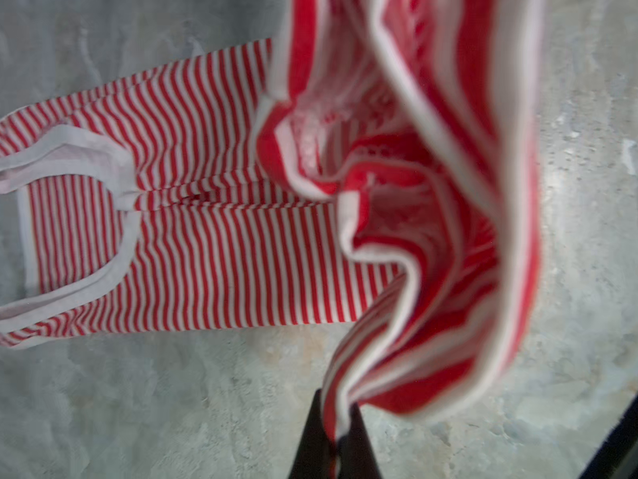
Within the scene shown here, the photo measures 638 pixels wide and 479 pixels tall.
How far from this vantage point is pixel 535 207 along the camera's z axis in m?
0.18

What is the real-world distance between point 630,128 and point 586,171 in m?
0.04

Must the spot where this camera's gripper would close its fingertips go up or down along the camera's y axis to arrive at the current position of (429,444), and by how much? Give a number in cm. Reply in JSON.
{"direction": "down", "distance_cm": 9.7}

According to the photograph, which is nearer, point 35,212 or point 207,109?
point 207,109

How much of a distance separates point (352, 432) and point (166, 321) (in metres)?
0.22

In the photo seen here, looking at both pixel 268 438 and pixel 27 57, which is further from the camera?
pixel 27 57

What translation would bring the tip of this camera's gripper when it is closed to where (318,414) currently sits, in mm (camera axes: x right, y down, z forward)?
(-3, -5, -15)

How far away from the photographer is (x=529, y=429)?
0.19 meters

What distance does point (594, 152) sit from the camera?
0.17 m

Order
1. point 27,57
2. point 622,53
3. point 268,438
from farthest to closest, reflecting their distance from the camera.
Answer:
1. point 27,57
2. point 268,438
3. point 622,53

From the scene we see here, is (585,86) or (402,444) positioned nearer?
(585,86)

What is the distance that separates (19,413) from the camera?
28.0cm

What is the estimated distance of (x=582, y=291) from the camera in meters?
0.18

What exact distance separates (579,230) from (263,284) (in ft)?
0.76

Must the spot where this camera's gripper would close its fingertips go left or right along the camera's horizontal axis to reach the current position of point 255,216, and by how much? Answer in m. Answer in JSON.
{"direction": "left", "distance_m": 0.053}

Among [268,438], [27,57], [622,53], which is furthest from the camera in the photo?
[27,57]

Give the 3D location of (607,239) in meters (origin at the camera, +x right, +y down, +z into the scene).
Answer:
(0.196, 0.000, 0.174)

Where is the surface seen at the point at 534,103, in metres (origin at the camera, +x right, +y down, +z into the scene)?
(0.147, -0.086, 0.178)

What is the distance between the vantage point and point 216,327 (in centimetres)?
23.0

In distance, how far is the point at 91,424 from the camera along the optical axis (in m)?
0.27

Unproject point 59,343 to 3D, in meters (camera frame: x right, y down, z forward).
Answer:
(-0.247, 0.093, 0.266)

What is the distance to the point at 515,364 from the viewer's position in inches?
7.43

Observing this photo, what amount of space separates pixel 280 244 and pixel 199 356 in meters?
0.12

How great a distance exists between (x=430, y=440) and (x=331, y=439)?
7.18 inches

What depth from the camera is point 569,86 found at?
0.17 meters

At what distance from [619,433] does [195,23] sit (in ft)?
1.40

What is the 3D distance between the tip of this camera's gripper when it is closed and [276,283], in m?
0.13
